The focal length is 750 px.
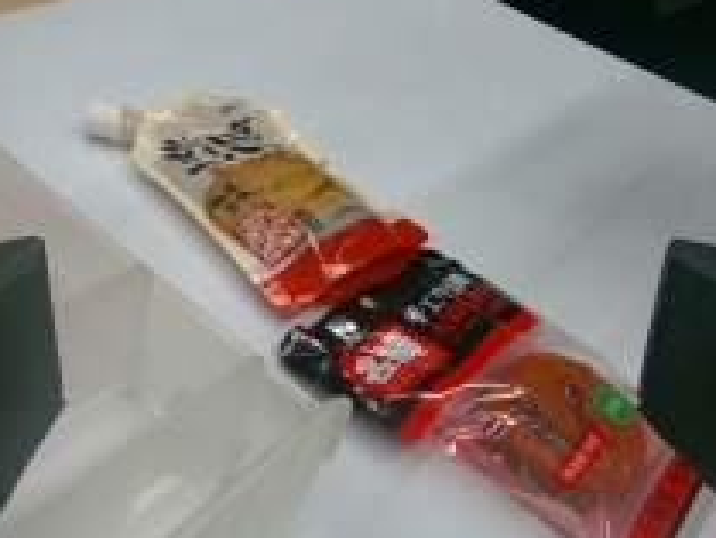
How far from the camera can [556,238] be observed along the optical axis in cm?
40.2

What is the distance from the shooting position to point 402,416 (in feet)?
0.910

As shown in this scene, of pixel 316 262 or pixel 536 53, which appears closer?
pixel 316 262

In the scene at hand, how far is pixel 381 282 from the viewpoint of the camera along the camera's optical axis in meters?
0.339

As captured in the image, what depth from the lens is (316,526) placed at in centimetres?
24.7

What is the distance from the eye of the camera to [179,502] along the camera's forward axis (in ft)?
0.764

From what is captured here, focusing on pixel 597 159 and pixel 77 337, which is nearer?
pixel 77 337

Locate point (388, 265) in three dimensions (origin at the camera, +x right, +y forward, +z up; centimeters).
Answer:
(1.3, 33.7, 0.1)

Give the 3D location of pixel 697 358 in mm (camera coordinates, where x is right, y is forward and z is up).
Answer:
(41, 92, -11)

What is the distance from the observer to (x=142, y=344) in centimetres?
25.0

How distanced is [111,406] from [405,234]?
0.154 meters

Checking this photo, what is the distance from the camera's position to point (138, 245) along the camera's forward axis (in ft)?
1.077

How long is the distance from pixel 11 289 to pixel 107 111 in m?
0.310

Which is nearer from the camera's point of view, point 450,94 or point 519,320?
point 519,320

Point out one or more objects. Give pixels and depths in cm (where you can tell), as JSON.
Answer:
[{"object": "container", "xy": [145, 406]}, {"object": "packet", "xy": [505, 406], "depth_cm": 28.2}]

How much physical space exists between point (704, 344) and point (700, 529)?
22.7cm

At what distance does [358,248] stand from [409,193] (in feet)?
0.287

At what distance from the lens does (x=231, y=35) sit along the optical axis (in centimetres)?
49.5
